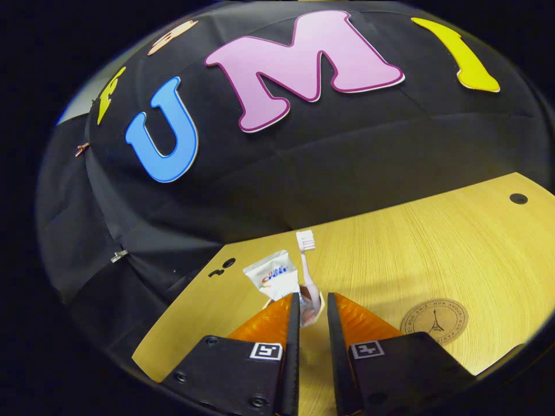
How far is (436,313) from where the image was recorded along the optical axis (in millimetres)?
128

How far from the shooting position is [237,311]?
1.072ft

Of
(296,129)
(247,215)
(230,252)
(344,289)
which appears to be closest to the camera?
(344,289)

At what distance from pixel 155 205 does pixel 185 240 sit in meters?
0.190

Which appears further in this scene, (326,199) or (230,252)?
(230,252)

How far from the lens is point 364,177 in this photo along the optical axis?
0.363 metres

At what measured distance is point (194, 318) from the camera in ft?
1.283

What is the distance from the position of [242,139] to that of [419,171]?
39.8 cm

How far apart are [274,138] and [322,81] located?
16.8 cm

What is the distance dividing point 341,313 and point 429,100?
0.425 meters

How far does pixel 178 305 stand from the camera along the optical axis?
50.6 cm

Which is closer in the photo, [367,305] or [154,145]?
[367,305]

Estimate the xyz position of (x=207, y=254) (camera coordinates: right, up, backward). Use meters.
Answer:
(-0.280, -0.201, -0.671)

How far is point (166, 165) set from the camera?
0.450 metres

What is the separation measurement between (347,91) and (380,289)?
39.6cm

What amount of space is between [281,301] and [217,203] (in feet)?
1.423

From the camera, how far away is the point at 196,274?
0.727 metres

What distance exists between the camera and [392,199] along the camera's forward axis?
0.376 meters

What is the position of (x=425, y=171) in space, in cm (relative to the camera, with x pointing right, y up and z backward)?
(32.2, 9.7, -30.6)

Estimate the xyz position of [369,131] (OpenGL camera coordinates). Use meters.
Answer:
(0.172, 0.173, -0.301)

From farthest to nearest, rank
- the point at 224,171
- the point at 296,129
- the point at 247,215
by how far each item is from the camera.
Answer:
1. the point at 247,215
2. the point at 224,171
3. the point at 296,129

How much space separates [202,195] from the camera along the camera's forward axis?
1.642ft

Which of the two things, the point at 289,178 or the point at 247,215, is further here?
the point at 247,215
